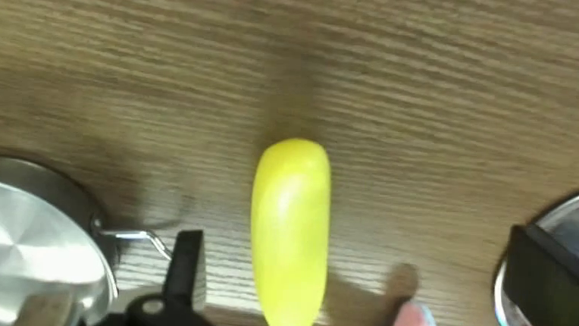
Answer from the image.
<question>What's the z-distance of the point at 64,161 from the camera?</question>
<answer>9in</answer>
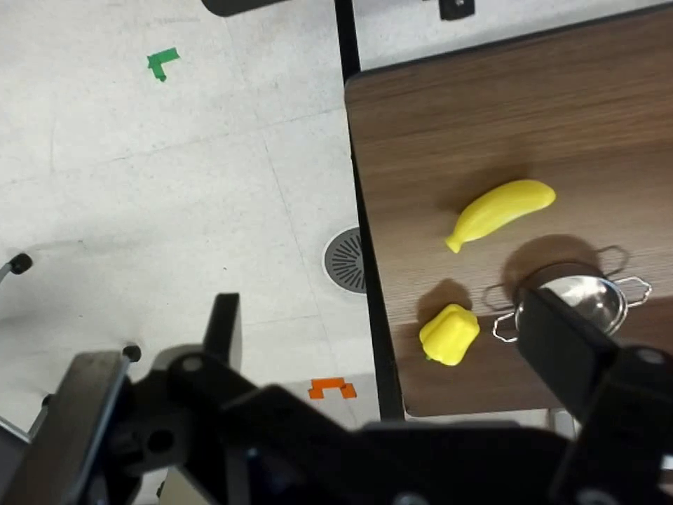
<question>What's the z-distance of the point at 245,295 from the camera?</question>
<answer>62in</answer>
